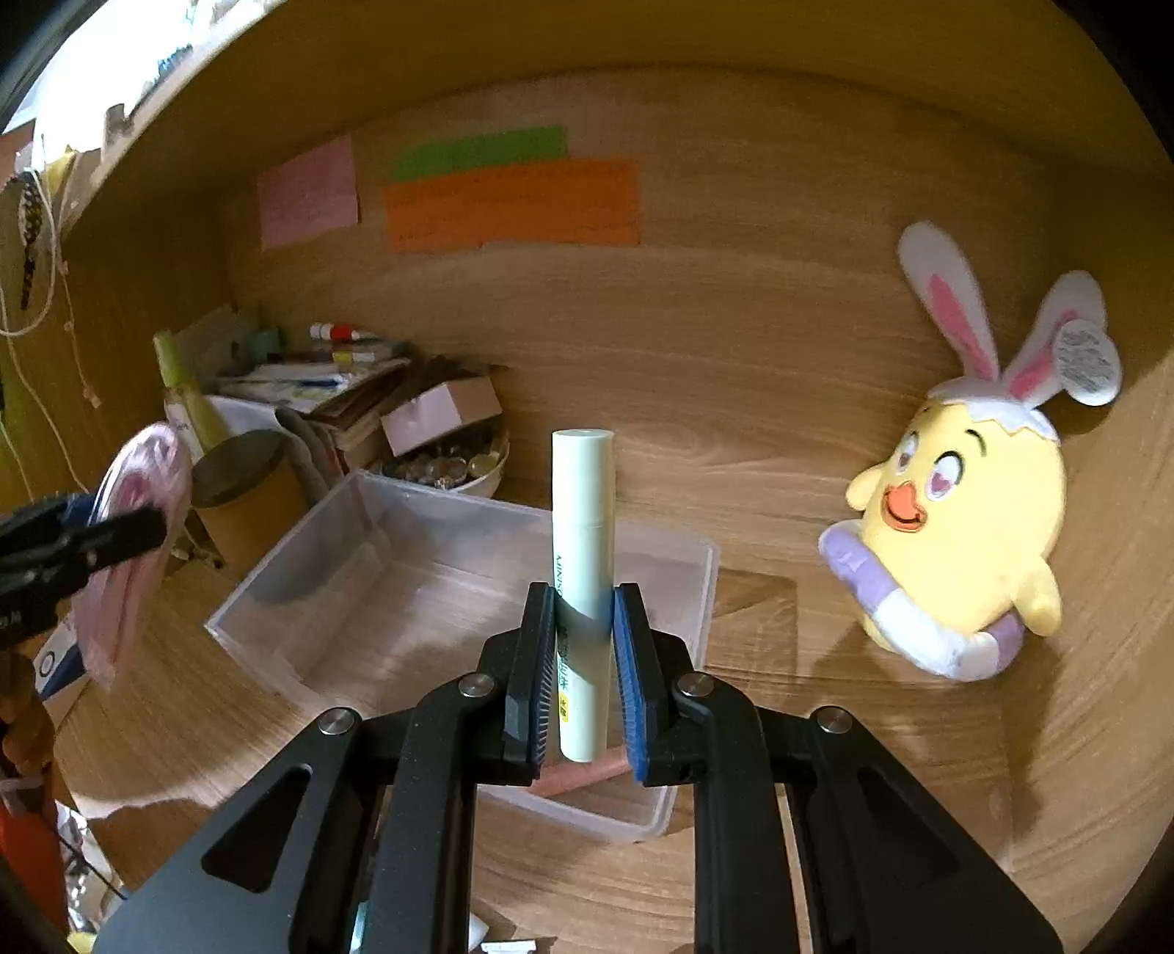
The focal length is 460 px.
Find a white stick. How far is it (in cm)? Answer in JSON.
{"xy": [585, 461], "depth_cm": 10.3}
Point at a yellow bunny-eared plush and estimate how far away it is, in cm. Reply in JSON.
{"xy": [947, 558], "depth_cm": 18.2}
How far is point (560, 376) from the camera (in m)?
0.357
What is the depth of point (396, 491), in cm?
30.3
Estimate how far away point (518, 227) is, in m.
0.293
